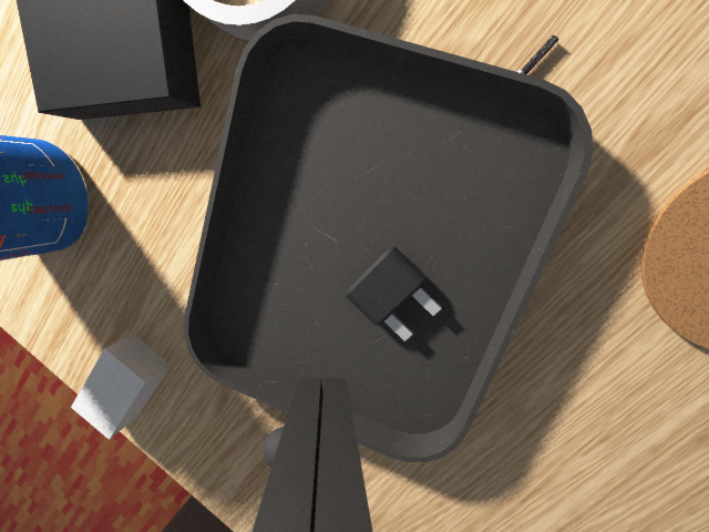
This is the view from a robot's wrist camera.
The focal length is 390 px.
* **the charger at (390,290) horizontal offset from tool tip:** 0.03 m right
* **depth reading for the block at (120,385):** 0.25 m
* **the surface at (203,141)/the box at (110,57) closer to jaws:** the surface at (203,141)
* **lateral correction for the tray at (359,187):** right
